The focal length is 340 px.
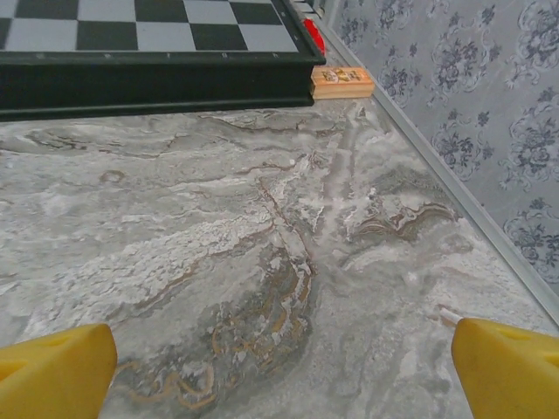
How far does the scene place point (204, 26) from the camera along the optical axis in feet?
0.89

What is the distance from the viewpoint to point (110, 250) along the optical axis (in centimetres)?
19.1

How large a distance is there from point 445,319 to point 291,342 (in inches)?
3.74

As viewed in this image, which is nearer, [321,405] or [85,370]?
[85,370]

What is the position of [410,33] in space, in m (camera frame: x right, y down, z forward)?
(0.142, -0.194, 0.372)

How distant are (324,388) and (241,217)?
0.11 metres

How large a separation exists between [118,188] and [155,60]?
0.308 ft

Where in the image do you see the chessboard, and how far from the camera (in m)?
(149, 51), 0.240 m

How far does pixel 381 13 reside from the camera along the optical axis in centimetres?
40.5

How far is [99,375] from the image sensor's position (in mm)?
87

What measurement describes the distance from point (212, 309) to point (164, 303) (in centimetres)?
2.5

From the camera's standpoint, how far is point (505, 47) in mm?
284

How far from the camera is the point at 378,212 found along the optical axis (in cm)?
24.1

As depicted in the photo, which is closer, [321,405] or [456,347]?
[456,347]

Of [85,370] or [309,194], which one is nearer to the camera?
[85,370]

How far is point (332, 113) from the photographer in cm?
29.9

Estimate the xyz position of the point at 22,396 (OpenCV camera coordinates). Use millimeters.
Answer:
(-48, 35, 63)

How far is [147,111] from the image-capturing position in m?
0.26
